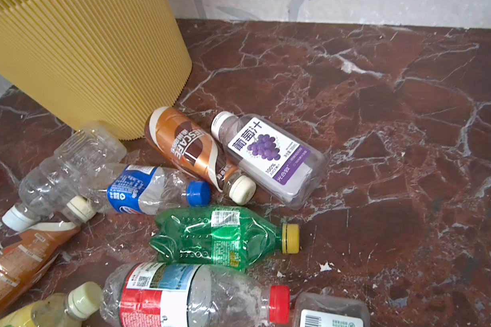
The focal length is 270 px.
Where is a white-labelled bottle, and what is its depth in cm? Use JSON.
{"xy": [274, 158], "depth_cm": 31.8}
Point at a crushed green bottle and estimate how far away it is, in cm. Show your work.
Position in the image: (216, 234)
Endpoints: (159, 230), (299, 244)
Size in the image = sqrt((299 - 159)**2 + (244 - 230)**2) = 141 px
True size ~ 14.9 cm
Depth = focal length * true size / size in the image = 270 * 14.9 / 141 = 28.5 cm
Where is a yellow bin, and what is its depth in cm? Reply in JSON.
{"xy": [62, 15], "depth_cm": 27.3}
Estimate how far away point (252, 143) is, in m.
0.33
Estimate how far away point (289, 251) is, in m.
0.29
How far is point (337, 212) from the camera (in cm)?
31.7
